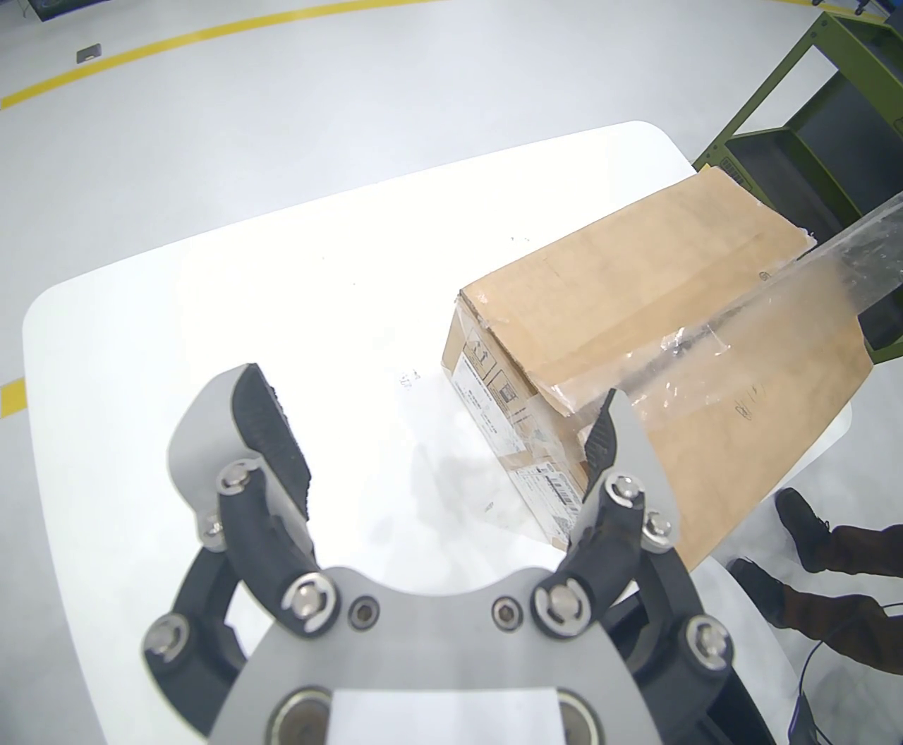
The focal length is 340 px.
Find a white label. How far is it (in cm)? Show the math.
Pixel: (503, 430)
Endpoints: (455, 366), (512, 453)
Size in the image = √((512 − 455)² + (453 − 366)²) = 104 px
Actual size ≈ 10.0 cm
Distance from the camera = focal length × actual size / size in the image = 340 × 10.0 / 104 = 32.7 cm
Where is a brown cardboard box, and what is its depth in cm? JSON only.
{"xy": [540, 334], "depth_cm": 23.5}
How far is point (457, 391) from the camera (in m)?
0.384
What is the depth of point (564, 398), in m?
0.216
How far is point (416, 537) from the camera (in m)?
0.345
